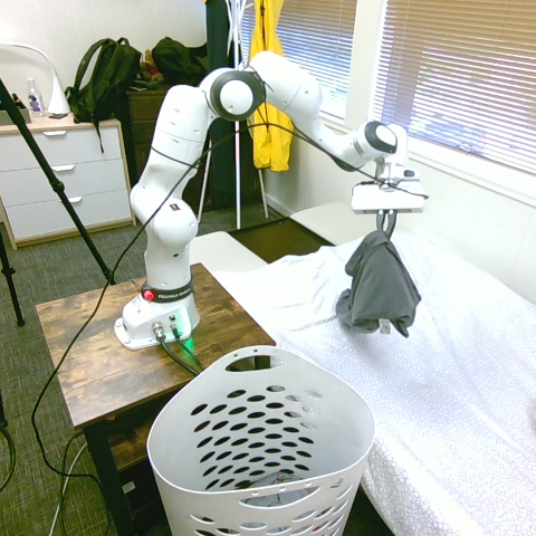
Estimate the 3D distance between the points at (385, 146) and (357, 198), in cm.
15.6
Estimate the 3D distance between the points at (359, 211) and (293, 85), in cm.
37.8
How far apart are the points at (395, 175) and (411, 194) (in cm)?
6.7
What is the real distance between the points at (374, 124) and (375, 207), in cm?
21.4
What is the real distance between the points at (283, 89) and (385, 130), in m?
0.304
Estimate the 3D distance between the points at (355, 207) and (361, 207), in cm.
1.6
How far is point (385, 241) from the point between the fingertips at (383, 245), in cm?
1.5
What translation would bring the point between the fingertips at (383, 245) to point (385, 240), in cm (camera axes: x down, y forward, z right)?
-1.1, -1.1, 0.4
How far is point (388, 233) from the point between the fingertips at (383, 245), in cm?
3.2
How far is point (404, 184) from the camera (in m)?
1.171
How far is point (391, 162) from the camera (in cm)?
118.9
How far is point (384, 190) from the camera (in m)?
1.199
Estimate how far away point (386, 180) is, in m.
1.187
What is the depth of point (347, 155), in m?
1.210
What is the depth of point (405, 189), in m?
1.176
